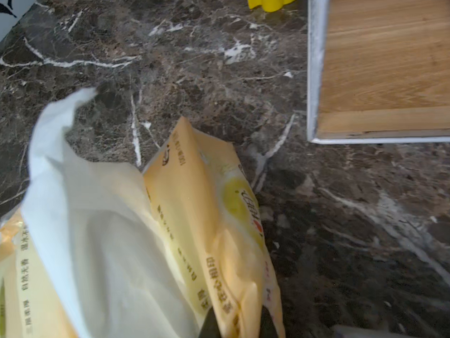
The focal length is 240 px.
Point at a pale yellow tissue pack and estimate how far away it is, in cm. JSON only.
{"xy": [203, 200], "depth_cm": 9.9}
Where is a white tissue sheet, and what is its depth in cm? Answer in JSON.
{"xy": [141, 317], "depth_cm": 9.3}
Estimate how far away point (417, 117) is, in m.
0.162
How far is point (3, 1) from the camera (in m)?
0.393
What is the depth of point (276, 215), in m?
0.176
